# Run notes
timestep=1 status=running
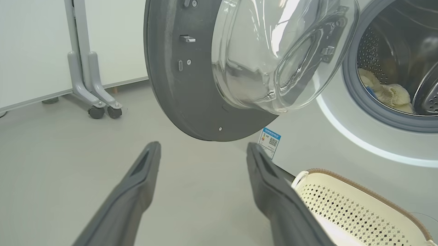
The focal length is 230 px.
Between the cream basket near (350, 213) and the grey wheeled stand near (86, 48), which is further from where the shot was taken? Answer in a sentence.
It would be the grey wheeled stand.
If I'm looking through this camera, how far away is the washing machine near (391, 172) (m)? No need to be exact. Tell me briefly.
0.57 meters or so.
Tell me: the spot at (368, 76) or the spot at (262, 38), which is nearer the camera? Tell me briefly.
Should be the spot at (262, 38).
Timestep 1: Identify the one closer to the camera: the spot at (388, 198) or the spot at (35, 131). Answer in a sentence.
It looks like the spot at (388, 198) is nearer.
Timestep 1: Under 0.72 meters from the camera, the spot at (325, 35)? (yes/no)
yes
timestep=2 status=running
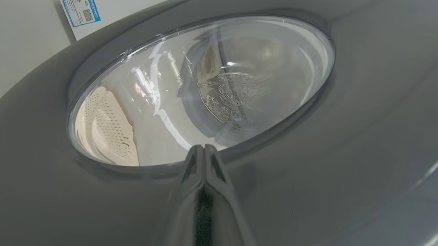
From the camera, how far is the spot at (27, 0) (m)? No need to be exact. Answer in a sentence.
It's 0.43 meters away.
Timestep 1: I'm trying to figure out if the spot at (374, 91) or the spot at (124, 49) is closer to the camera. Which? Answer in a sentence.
The spot at (374, 91) is the nearer one.
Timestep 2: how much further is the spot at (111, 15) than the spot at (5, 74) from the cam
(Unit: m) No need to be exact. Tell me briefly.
Approximately 0.10 meters.
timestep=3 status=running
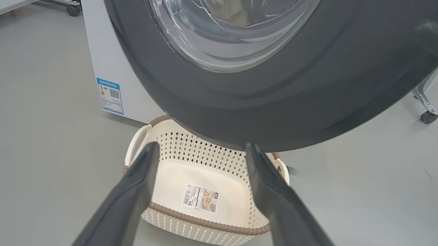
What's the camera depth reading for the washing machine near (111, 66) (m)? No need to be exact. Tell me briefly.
0.48 meters, roughly.
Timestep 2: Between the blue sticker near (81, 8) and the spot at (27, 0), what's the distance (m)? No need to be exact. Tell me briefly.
0.12 meters
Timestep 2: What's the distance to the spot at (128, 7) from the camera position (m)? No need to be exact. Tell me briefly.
Approximately 0.47 meters.
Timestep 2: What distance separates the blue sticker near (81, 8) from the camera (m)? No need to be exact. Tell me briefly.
Roughly 0.53 meters from the viewpoint.
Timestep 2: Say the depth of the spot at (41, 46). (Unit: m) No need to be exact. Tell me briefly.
Somewhere near 0.46 meters.
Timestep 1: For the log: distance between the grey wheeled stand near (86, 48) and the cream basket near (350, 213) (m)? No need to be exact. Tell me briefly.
About 1.01 meters, straight-line.
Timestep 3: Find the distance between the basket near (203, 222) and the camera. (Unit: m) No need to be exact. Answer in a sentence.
That's 0.34 meters.
